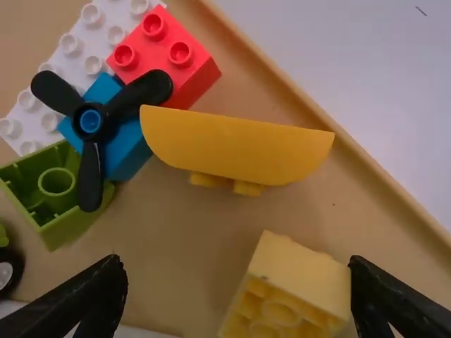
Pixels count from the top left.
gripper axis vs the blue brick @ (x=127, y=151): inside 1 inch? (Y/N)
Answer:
N.
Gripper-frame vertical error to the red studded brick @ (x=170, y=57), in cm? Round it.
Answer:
The gripper should go 7 centimetres up.
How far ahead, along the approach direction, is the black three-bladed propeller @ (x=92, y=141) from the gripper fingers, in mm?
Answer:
It's 29 millimetres.
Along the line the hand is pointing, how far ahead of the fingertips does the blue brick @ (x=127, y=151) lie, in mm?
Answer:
Still 31 millimetres.
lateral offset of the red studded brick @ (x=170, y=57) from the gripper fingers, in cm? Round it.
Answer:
2 centimetres left, roughly.
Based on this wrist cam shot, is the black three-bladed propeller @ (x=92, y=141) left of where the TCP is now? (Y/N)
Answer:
Y.
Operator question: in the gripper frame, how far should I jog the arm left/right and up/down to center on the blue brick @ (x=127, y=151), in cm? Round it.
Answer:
Move 4 centimetres left and 3 centimetres up.
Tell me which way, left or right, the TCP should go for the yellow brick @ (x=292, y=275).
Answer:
Pretty sure it's right.
